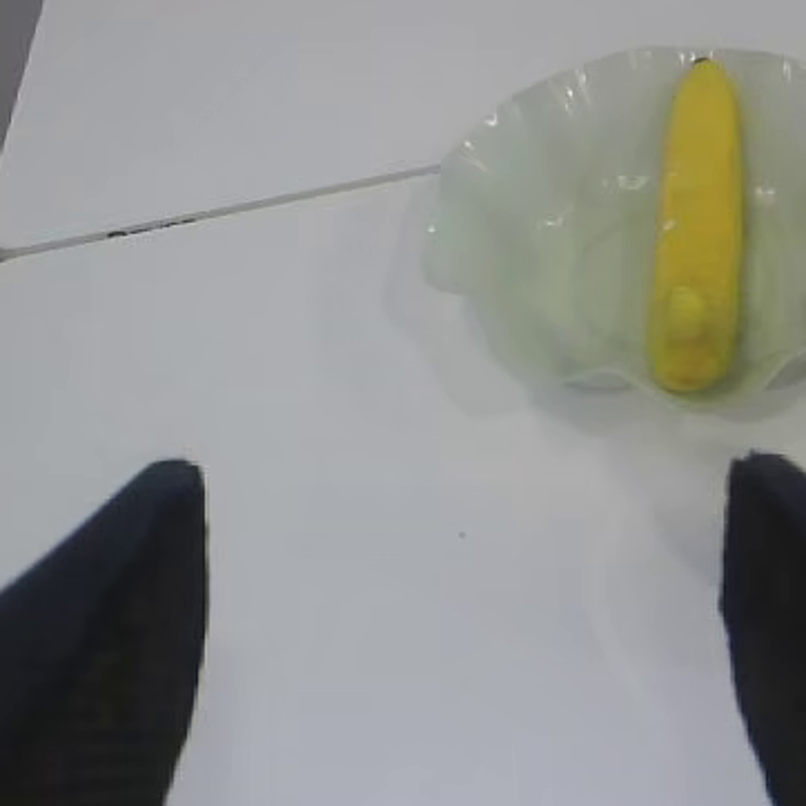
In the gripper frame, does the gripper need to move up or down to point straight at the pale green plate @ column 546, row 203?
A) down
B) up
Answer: A) down
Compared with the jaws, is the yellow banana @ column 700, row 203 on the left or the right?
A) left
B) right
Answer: B) right
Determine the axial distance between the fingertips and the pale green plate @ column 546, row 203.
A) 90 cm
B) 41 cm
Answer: B) 41 cm
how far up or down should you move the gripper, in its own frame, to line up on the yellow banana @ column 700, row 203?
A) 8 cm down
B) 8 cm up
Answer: A) 8 cm down
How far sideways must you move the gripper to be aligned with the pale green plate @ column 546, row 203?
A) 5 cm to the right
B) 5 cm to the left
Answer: A) 5 cm to the right
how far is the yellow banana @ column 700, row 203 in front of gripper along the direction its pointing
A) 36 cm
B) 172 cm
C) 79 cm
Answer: A) 36 cm
